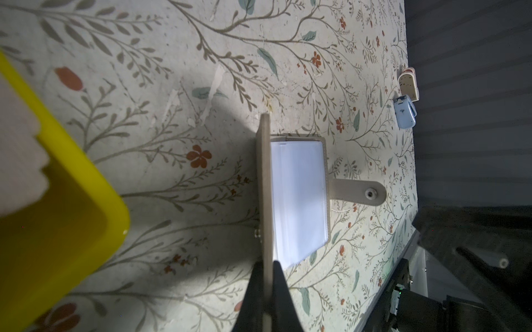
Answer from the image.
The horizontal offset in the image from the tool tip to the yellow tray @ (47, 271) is 0.058 meters left.
